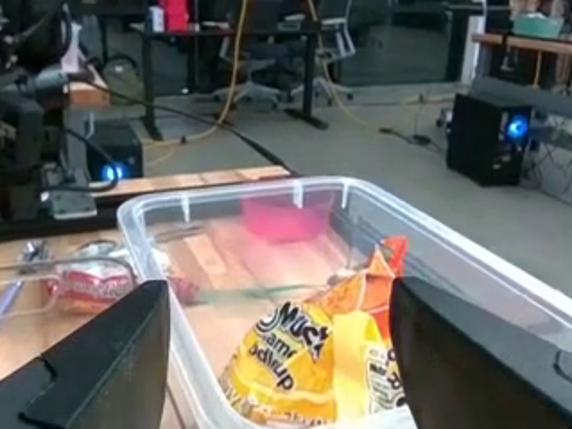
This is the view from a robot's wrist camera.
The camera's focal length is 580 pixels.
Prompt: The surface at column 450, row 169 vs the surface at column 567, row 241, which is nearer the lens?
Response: Pretty sure it's the surface at column 567, row 241.

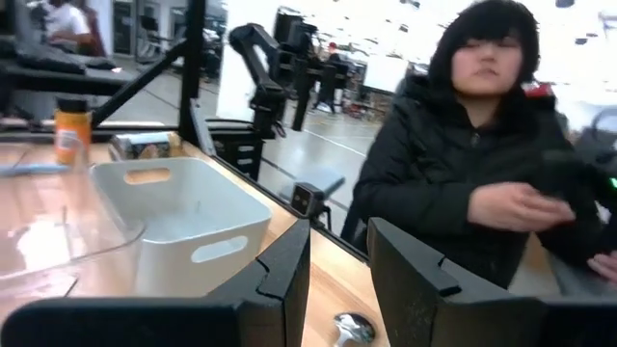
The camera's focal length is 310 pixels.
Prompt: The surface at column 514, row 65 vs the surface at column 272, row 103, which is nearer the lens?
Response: Pretty sure it's the surface at column 514, row 65.

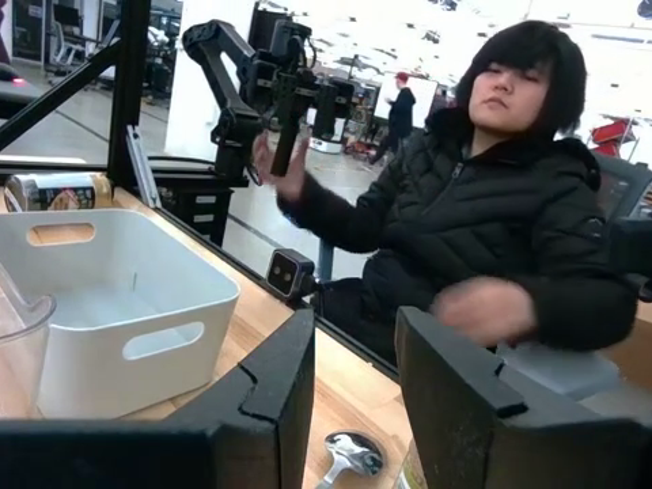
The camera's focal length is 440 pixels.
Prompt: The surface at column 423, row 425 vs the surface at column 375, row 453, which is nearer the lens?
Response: Pretty sure it's the surface at column 423, row 425.

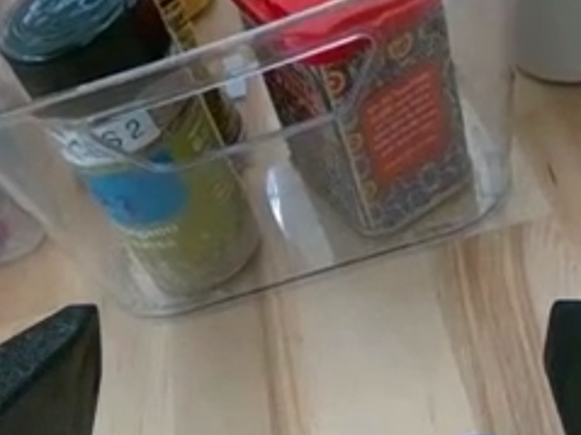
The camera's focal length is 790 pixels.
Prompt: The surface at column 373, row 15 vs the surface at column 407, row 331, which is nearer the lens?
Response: Pretty sure it's the surface at column 373, row 15.

